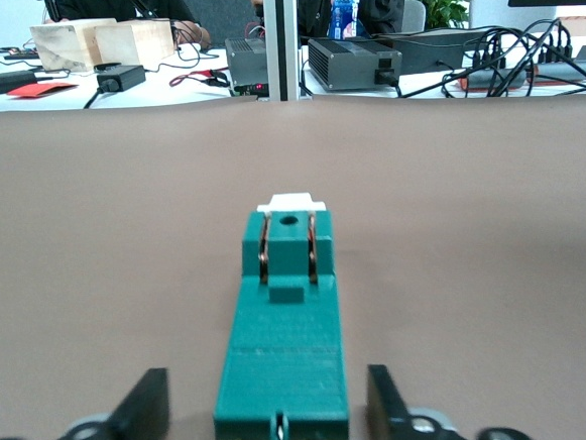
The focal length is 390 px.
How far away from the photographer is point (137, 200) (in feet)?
1.015

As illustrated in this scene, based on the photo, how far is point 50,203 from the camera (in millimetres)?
312

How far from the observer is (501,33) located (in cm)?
61.7

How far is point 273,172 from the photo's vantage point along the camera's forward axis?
1.139 ft

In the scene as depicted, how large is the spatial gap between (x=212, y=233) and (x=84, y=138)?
286mm

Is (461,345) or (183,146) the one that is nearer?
(461,345)

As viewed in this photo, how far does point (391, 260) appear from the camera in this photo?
0.228m

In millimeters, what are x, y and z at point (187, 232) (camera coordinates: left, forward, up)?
(72, 265, -9)

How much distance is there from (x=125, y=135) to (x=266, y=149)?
182mm

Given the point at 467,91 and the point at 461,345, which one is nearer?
the point at 461,345

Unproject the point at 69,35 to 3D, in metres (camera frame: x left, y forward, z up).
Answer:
(0.501, 0.880, 0.412)

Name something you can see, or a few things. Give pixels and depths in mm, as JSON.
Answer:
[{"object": "switch", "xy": [285, 319], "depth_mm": 147}]

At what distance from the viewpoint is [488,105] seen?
516 millimetres

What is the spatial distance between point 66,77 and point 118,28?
0.527 feet

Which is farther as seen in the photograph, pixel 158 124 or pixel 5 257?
pixel 158 124

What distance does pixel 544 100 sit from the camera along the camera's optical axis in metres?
0.528

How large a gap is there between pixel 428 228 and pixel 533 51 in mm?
507

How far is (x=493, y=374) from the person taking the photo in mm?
158
